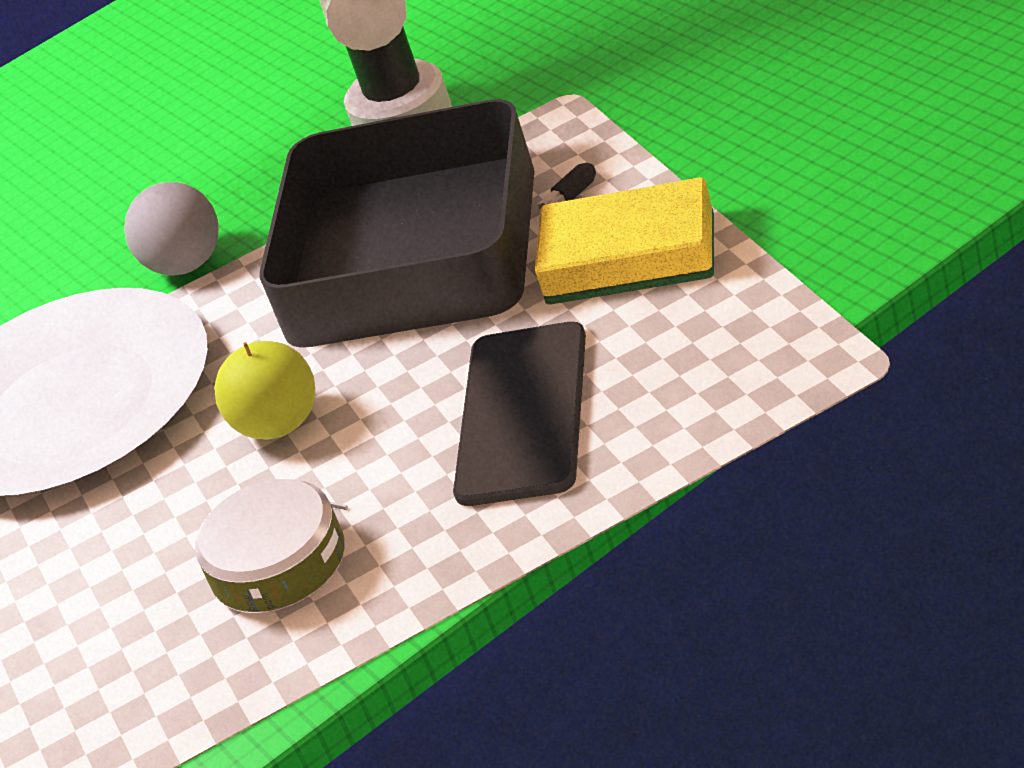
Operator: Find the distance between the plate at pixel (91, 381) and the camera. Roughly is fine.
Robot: Approx. 5 feet
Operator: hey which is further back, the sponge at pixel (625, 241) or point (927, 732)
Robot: Point (927, 732)
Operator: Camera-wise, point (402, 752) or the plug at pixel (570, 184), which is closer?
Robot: The plug at pixel (570, 184)
